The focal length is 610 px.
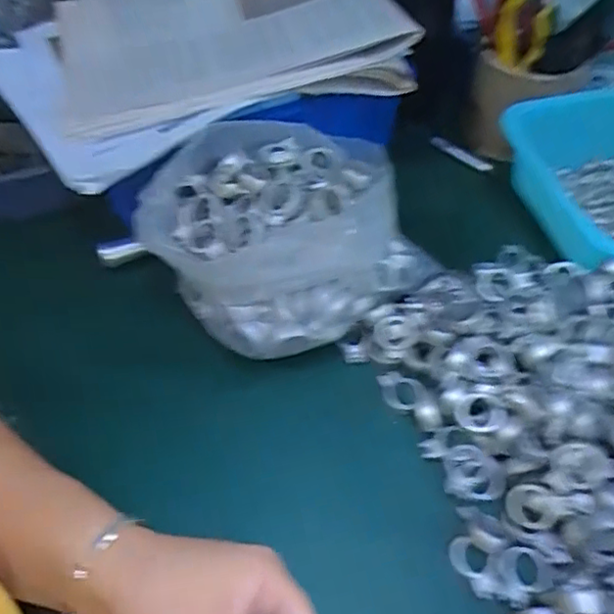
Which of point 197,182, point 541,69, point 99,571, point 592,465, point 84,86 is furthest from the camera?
point 84,86

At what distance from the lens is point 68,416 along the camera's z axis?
533mm

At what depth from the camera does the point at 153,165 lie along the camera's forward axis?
0.457 metres

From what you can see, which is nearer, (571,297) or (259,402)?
(571,297)

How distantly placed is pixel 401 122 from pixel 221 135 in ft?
0.625

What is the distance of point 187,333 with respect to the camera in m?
0.495

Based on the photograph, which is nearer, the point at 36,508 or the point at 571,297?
the point at 36,508

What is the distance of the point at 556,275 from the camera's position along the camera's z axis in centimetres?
46.5

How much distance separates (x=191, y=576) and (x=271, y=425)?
202 millimetres

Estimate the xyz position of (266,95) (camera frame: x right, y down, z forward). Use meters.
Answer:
(-0.033, -0.175, 0.506)

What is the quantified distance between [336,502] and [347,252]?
0.190 meters

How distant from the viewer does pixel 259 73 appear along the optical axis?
48.2cm

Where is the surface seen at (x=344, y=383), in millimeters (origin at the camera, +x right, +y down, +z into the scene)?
(28, 57, 457)

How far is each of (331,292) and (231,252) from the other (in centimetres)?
7.5

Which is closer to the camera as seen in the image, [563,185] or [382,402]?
[382,402]

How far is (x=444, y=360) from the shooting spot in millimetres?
409

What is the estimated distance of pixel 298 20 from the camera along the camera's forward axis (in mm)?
603

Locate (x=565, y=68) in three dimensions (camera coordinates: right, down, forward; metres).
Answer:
(0.226, -0.208, 0.531)

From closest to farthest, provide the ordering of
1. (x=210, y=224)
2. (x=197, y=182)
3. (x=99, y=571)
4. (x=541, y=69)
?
(x=99, y=571) < (x=210, y=224) < (x=197, y=182) < (x=541, y=69)

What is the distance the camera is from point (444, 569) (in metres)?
0.365

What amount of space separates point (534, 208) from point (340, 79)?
19.6cm

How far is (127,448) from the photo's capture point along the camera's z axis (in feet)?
1.690

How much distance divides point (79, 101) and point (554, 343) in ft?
2.444
